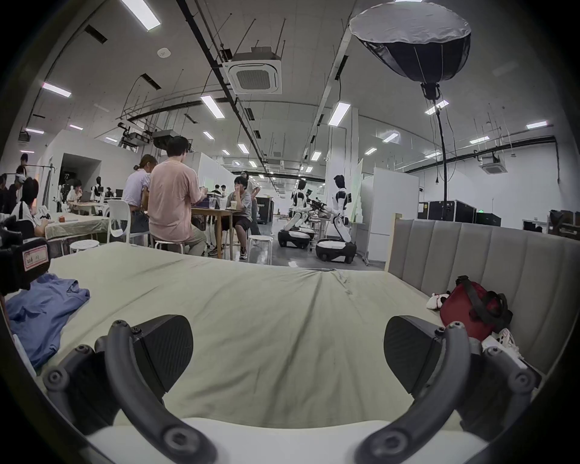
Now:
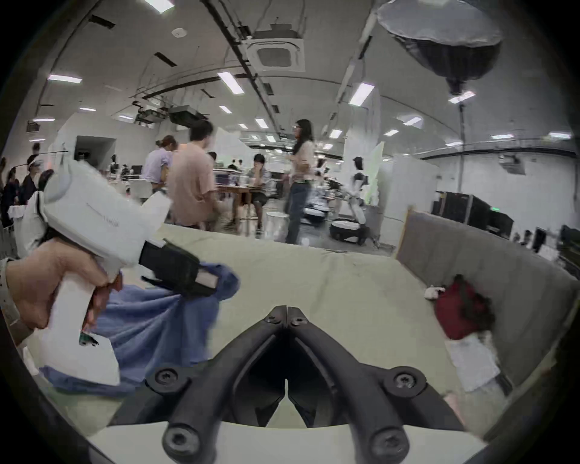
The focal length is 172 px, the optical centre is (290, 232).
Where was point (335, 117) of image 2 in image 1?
[314, 140]
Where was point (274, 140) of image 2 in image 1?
[256, 165]
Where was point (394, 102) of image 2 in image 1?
[371, 120]
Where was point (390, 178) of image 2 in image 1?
[372, 194]
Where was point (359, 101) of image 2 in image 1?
[336, 120]
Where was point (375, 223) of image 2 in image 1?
[362, 241]
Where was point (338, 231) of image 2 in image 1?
[325, 252]
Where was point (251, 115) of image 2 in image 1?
[233, 141]
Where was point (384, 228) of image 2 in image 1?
[372, 245]
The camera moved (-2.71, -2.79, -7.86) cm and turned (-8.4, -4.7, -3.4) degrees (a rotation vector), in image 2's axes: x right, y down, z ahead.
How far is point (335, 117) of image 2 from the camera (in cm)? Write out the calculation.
Match in image 1: (314, 140)
Lens distortion: too large to triangulate
Estimated depth ~ 609.5 cm
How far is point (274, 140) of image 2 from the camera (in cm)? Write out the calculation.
Match in image 1: (256, 165)
Lens distortion: too large to triangulate
Estimated depth ~ 767.1 cm
